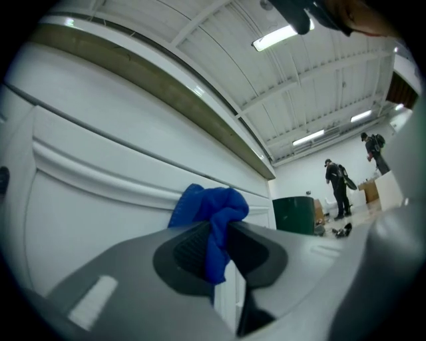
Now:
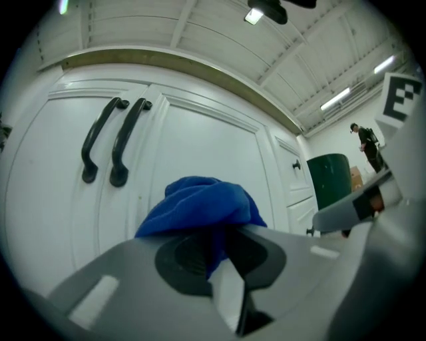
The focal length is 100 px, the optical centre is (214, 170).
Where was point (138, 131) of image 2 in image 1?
out of view
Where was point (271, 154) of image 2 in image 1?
hidden
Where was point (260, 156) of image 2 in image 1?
hidden
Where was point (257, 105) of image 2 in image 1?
[230, 147]
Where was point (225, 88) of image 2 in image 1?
[183, 114]
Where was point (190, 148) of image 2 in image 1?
out of view
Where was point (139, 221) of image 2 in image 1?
out of view
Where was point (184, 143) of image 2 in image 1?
out of view
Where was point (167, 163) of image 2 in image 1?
out of view
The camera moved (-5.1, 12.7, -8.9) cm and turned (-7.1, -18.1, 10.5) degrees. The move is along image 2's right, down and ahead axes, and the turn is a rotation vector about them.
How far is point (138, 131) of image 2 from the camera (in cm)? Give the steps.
In image 1: out of view, so can't triangulate
Depth ≈ 9.7 cm
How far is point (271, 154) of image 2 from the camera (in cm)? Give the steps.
In image 1: hidden, so can't triangulate
Depth ≈ 21.7 cm
